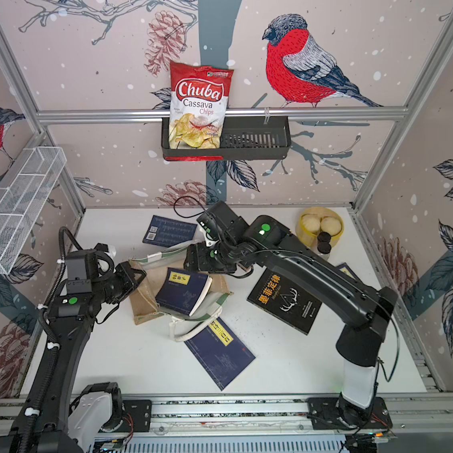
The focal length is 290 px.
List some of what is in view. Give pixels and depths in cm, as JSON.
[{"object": "black book with gold title", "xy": [294, 306], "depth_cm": 92.2}, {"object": "red Chuba cassava chips bag", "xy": [199, 93], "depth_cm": 83.9}, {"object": "black wire basket shelf", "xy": [255, 137], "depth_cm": 95.8}, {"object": "small bottle with black cap", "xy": [324, 247], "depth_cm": 97.8}, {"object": "white wire mesh shelf", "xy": [18, 196], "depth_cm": 83.5}, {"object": "yellow bowl with buns", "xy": [313, 221], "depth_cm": 109.3}]
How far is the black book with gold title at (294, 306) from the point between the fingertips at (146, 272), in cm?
47.7
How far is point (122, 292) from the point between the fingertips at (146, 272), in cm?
10.7
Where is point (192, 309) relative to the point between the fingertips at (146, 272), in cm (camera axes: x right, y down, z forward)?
12.1, 10.8, 3.4
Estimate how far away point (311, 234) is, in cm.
105.9
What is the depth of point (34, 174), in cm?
89.9
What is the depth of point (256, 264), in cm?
52.6
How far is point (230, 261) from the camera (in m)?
0.597
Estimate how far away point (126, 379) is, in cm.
80.7
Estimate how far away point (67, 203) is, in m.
1.198
